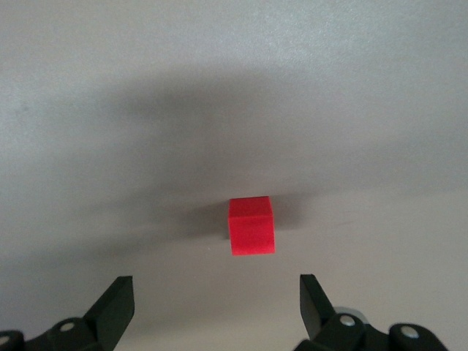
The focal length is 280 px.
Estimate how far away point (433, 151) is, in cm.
23.0
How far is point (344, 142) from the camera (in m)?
0.230
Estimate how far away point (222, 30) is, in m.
0.203
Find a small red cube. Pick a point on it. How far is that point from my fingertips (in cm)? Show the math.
Where the fingertips would meet: at (217, 279), depth ~ 16.4 cm
Small red cube: at (252, 226), depth ~ 22.2 cm
Ahead = object depth - fingertip depth = 22.2 - 16.4 = 5.8 cm
Right of the fingertips ~ 2.4 cm
Down from the fingertips ~ -2.1 cm
Straight-line distance = sqrt(ahead**2 + right**2 + down**2) = sqrt(5.8**2 + 2.4**2 + (-2.1)**2) = 6.6 cm
